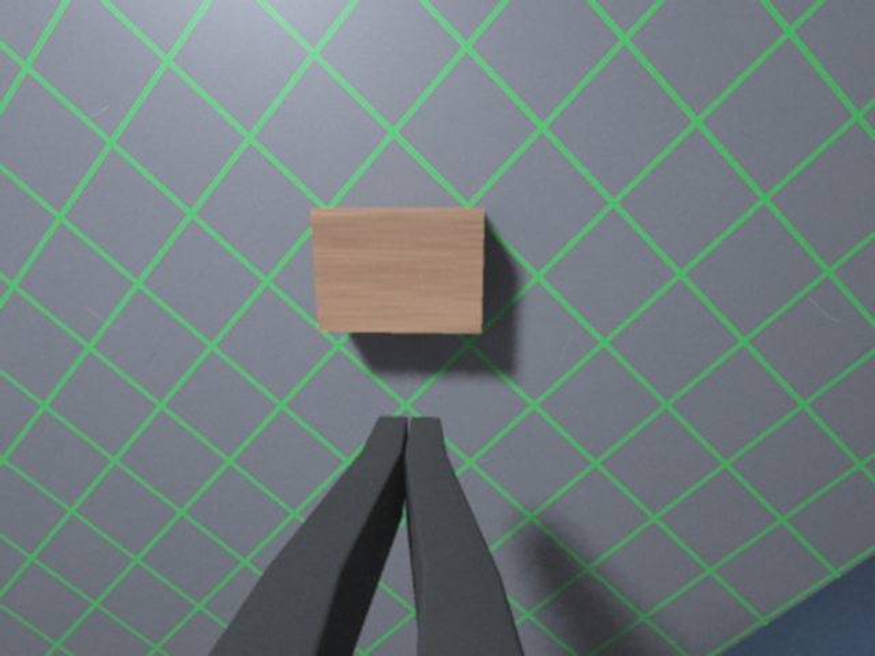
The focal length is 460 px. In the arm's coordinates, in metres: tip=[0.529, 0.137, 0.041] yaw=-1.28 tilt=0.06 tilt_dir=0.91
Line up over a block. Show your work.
Block: pixel (398, 269)
Where the gripper would land: (429, 359)
Error right in the picture ≈ -0.011 m
Error up in the picture ≈ 0.047 m
Picture right, in the arm's axes = (cos(yaw), sin(yaw)) = (cos(-1.28), sin(-1.28)) = (0.287, -0.958)
Picture up, in the arm's axes = (-sin(yaw), cos(yaw)) = (0.958, 0.287)
Move = error right × picture right + error up × picture up = -0.011 × (0.287, -0.958) + 0.047 × (0.958, 0.287) = (0.042, 0.024) m
Target = tip + move = (0.529, 0.137) + (0.042, 0.024) = (0.571, 0.161) m
Length of the move = √(0.042² + 0.024²) = 0.048 m
Already lined up (within 0.02 m)? 0.048 ≥ 0.02, so no
